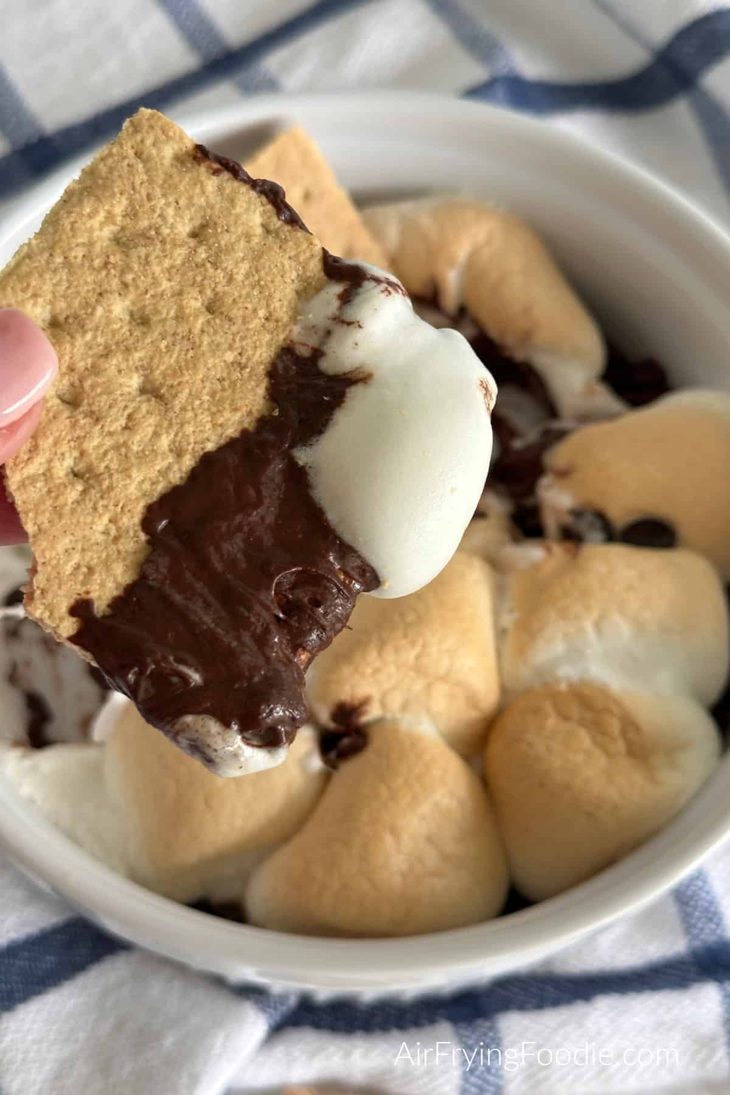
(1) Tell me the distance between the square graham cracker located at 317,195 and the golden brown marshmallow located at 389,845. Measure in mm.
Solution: around 102 mm
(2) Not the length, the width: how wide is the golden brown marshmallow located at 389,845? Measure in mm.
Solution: around 36 mm
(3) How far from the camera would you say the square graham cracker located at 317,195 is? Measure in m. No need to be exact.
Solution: around 0.25 m
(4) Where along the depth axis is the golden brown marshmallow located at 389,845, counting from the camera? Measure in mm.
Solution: around 210 mm
